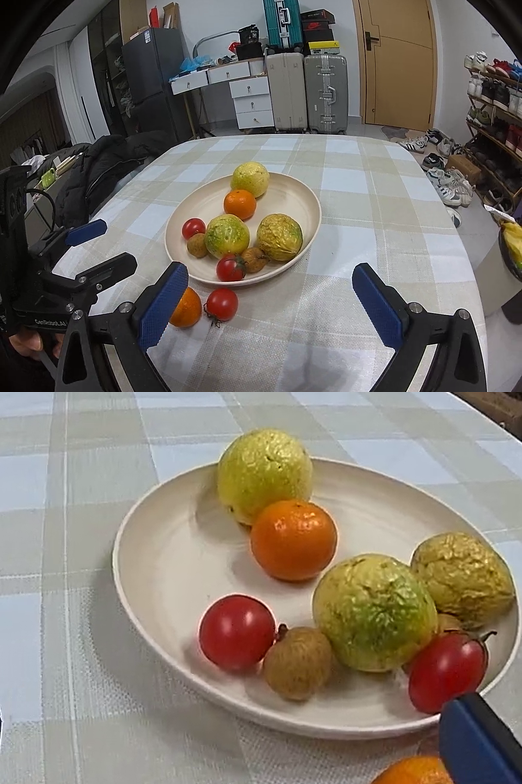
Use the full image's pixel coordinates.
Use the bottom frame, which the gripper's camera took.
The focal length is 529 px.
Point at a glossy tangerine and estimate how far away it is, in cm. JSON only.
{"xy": [292, 540], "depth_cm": 26.8}
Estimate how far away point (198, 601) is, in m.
0.272
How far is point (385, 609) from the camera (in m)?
0.211
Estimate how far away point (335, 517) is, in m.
0.345
